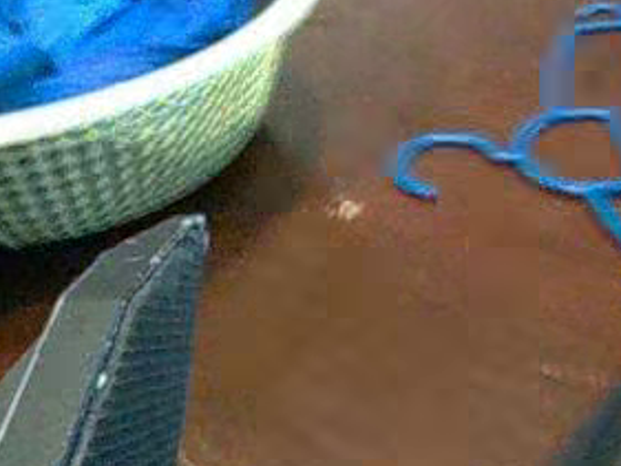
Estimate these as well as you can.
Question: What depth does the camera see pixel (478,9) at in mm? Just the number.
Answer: 594

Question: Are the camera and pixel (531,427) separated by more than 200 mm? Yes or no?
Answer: yes

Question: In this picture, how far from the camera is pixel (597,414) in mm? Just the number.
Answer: 294

